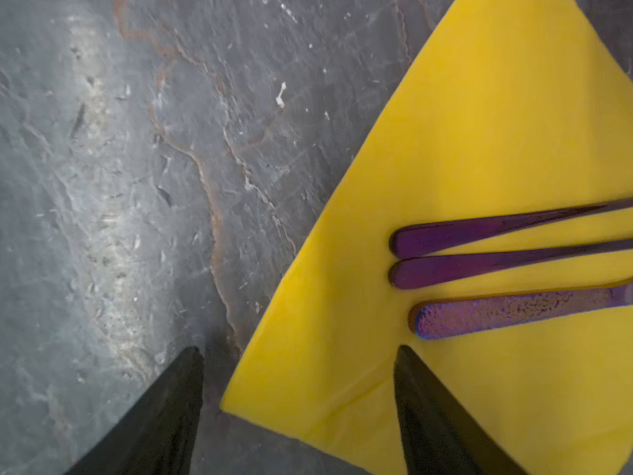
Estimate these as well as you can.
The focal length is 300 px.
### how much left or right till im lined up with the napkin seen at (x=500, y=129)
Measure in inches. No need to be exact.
Right: 3 in.

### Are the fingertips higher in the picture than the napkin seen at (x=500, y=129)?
No.

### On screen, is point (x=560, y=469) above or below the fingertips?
Below.

